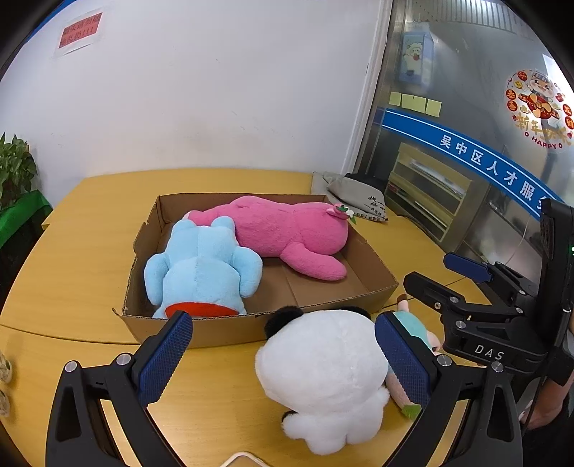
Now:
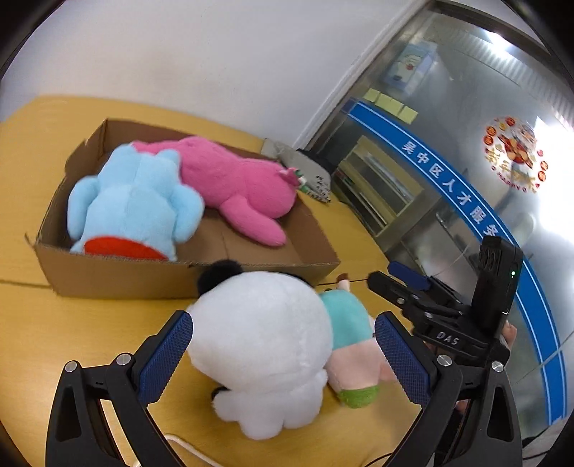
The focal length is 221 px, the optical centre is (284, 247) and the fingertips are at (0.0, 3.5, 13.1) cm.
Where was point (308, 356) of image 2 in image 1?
[359, 379]
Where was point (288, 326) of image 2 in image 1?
[341, 355]
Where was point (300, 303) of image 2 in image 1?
[351, 334]
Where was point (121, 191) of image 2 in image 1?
[188, 264]
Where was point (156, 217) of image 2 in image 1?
[222, 280]
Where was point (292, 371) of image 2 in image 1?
[346, 393]
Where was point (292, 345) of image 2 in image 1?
[344, 371]
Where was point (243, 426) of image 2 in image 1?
[309, 443]
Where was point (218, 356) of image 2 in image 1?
[283, 385]
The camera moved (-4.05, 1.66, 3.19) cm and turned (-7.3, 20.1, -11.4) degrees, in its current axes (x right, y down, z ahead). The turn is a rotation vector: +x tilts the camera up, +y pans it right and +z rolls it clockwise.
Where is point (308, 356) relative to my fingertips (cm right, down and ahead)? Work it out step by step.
Match in image 1: (359, 379)
Lens distortion: too large to triangulate
Depth by eye ~ 18.7 cm
Right of the camera ~ 2.2 cm
Down from the camera ~ 10.1 cm
Offset = (right, down, depth) - fingertips = (2.2, 10.1, 18.7) - (0.0, 3.5, 13.1) = (2.2, 6.6, 5.6) cm
Between the fingers? no
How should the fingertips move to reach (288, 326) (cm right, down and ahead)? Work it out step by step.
Match in image 1: (341, 355)
Lens distortion: too large to triangulate
Depth by eye ~ 18.5 cm
Right of the camera ~ 0.4 cm
Down from the camera ~ 7.0 cm
Offset = (right, down, depth) - fingertips = (0.4, 7.0, 18.5) - (0.0, 3.5, 13.1) = (0.4, 3.5, 5.4) cm
Between the fingers? no
